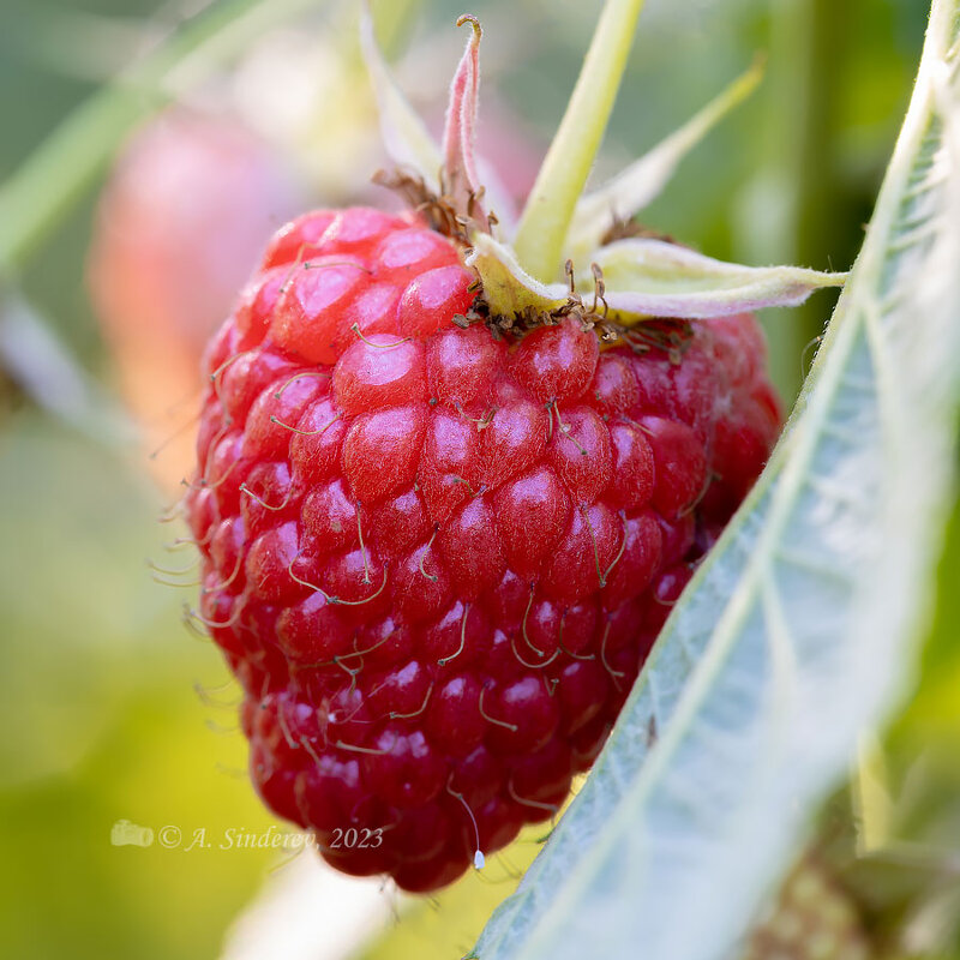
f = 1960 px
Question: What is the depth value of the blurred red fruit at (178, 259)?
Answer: 0.118 meters

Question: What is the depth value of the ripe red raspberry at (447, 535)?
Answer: 0.063 meters

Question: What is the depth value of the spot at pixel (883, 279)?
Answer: 0.057 meters

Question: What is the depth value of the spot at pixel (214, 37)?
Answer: 0.101 meters

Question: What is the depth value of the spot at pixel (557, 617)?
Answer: 0.064 meters

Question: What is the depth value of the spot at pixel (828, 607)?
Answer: 0.052 meters

